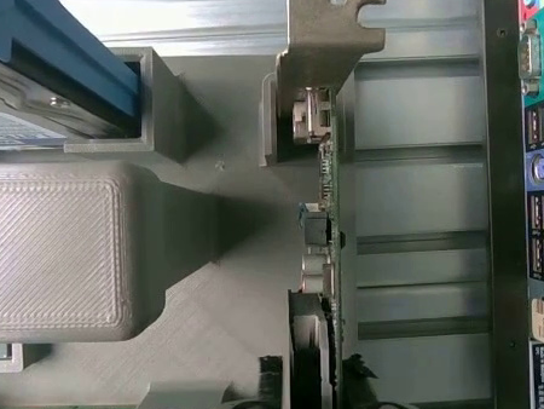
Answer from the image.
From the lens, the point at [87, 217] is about 7cm away.
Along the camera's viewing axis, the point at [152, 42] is 22cm out.
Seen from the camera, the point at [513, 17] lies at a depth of 20cm.
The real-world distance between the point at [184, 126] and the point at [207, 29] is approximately 5cm.
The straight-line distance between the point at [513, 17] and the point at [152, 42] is 16cm.
